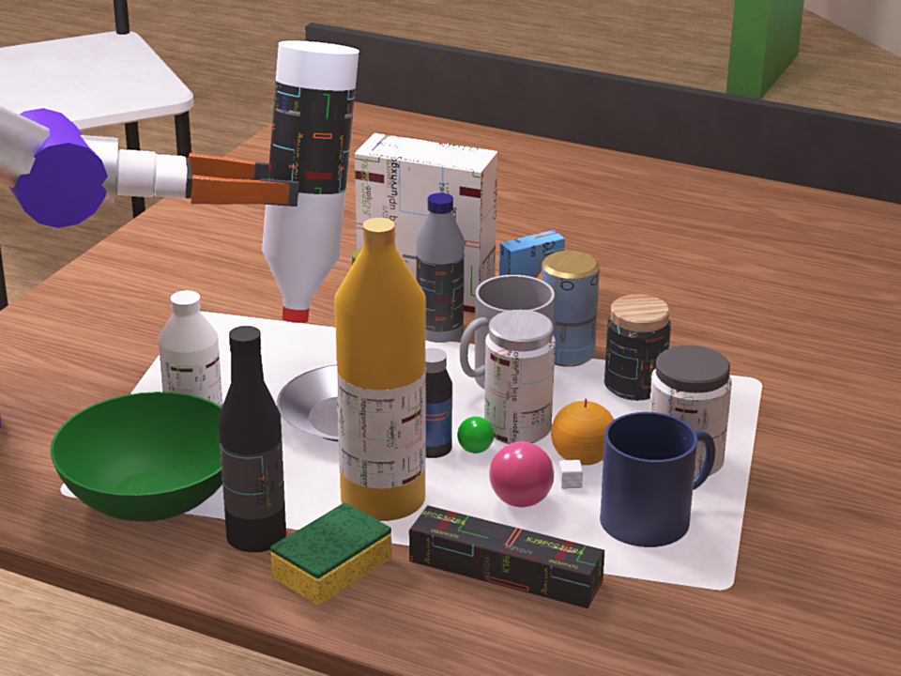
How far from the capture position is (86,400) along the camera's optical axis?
6.453 feet

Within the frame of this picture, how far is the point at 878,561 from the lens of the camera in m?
1.717

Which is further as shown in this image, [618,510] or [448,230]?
[448,230]

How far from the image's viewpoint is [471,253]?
211.0 centimetres

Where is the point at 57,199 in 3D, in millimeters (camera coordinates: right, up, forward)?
(-420, 148, 1874)

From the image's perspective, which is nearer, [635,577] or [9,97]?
[635,577]

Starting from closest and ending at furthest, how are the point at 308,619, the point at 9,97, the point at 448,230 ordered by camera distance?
1. the point at 308,619
2. the point at 448,230
3. the point at 9,97

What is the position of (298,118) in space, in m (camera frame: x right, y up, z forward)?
(-0.165, 0.238, 1.901)

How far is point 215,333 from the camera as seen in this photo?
6.122ft

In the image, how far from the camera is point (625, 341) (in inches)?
76.14

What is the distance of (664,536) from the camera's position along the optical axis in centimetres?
173.0

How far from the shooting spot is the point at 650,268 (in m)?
2.255

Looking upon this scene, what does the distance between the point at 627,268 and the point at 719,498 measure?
0.519 m

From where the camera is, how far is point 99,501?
5.597 feet

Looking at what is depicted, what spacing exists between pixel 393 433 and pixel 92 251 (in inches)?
28.83

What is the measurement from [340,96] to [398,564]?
52.7cm

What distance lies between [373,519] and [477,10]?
3.576m
